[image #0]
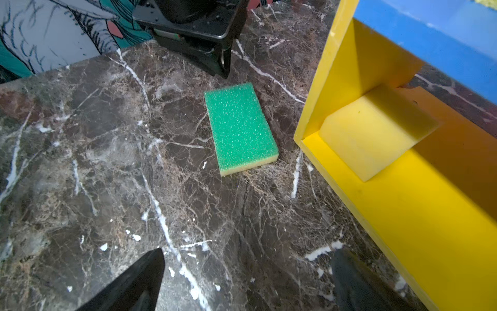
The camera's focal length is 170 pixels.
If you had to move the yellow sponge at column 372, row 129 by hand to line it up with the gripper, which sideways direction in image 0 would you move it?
left
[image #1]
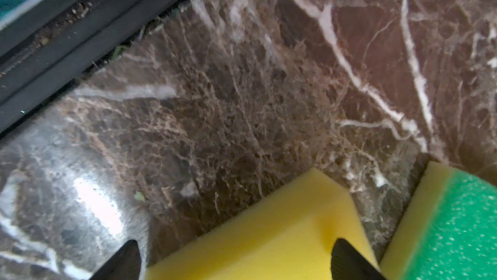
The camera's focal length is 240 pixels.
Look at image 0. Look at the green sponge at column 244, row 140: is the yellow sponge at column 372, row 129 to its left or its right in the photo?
right
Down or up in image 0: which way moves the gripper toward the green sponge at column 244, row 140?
up
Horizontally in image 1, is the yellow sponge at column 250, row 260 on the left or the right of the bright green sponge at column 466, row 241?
left
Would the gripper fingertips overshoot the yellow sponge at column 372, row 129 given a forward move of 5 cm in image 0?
no
